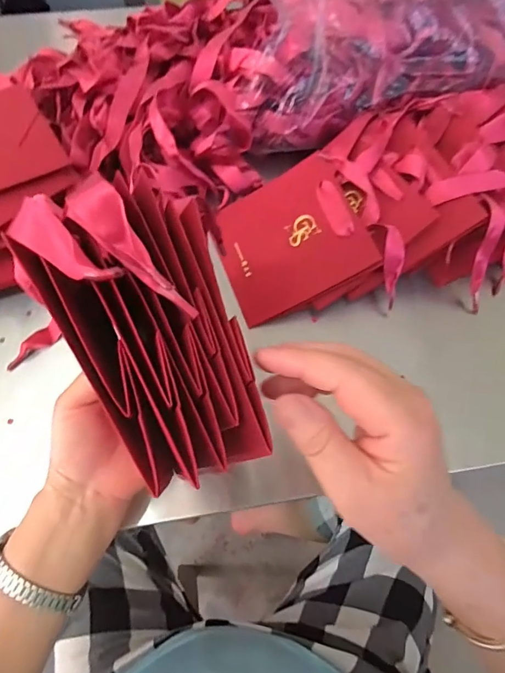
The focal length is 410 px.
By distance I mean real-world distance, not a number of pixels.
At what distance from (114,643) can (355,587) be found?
0.28 m

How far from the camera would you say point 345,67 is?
42.0 centimetres

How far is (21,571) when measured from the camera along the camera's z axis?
0.847 ft

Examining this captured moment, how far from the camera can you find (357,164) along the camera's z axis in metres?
0.39

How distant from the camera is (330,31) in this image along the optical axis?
1.327ft

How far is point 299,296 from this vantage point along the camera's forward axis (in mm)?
390

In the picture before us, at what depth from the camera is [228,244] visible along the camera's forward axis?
0.43 m

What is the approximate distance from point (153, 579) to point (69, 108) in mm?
553

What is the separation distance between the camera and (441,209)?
0.38 metres

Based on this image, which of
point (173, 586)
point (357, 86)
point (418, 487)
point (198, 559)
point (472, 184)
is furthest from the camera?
point (198, 559)

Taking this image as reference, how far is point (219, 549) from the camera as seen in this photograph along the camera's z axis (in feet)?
3.36

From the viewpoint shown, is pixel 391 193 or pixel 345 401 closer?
pixel 345 401

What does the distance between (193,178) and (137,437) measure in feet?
1.11

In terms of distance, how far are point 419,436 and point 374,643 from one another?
388mm

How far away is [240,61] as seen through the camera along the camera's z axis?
419 millimetres

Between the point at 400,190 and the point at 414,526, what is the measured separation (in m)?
0.31

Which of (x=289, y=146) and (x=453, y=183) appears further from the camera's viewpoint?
(x=289, y=146)

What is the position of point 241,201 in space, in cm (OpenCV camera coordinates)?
(-1.2, -14.6, 43.9)

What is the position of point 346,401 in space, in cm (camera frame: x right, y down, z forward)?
(4.2, 2.9, 18.2)

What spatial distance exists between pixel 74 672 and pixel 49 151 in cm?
52.0

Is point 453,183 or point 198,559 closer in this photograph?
point 453,183

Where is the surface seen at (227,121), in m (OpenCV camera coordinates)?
(-0.025, -0.219, 0.413)

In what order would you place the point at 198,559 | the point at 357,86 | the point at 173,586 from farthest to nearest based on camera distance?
the point at 198,559
the point at 173,586
the point at 357,86
